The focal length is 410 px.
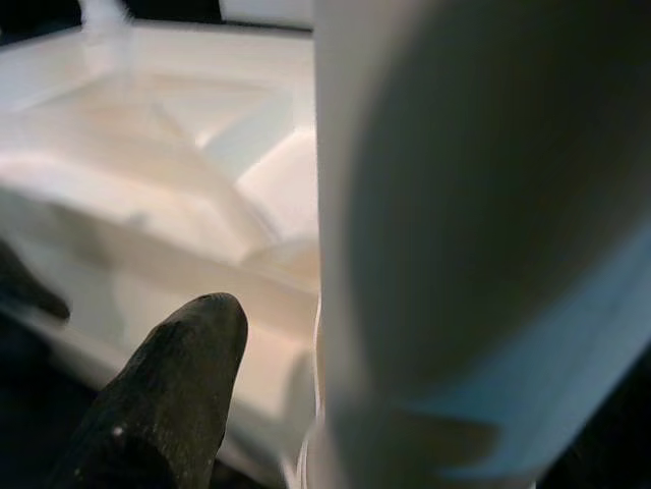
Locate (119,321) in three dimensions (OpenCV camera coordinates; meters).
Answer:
(-0.101, 0.040, 0.202)

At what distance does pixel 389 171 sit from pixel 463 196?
1.9 centimetres

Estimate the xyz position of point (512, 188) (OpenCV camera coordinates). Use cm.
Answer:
(3.2, -0.9, 7.0)

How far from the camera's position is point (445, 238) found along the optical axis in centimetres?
7.8

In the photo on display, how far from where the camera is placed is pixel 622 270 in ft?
0.236

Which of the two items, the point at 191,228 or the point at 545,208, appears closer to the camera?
the point at 545,208

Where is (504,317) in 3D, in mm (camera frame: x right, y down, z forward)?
(32, 14, 74)

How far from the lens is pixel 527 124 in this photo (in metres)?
0.073

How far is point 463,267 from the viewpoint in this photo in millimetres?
76

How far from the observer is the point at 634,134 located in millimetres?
80

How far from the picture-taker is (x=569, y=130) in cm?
8.1

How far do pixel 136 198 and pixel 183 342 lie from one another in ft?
0.789

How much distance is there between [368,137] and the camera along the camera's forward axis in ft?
0.323

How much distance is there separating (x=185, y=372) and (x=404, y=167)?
2.26 inches

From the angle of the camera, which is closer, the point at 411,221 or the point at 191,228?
the point at 411,221

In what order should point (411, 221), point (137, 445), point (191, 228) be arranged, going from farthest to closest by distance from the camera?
point (191, 228) → point (411, 221) → point (137, 445)

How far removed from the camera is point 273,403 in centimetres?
18.4

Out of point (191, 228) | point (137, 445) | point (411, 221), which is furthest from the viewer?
point (191, 228)

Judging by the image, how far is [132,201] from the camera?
0.278 meters

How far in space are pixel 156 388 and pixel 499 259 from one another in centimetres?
6.1

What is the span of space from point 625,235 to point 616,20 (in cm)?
5.1

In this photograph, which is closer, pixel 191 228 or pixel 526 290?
pixel 526 290
